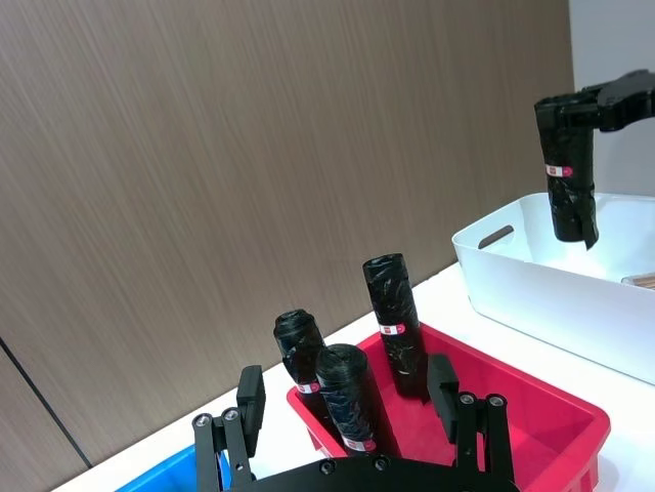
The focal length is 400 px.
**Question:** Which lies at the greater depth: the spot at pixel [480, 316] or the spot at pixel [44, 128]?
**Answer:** spot at pixel [480, 316]

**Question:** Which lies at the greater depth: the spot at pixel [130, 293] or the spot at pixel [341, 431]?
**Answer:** spot at pixel [130, 293]

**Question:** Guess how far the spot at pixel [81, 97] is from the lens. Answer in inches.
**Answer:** 17.2

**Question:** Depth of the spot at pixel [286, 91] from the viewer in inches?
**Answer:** 21.1

